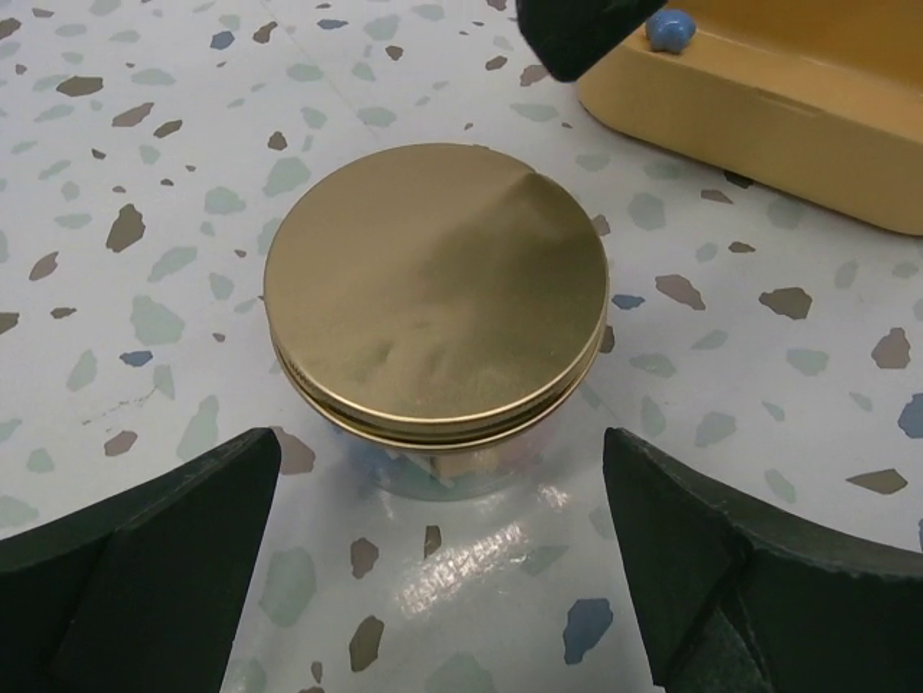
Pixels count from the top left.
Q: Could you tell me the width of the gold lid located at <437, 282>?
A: 7.8 centimetres.
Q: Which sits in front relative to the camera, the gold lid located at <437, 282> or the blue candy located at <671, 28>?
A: The gold lid.
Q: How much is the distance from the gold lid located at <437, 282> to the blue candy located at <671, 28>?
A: 22.3 centimetres.
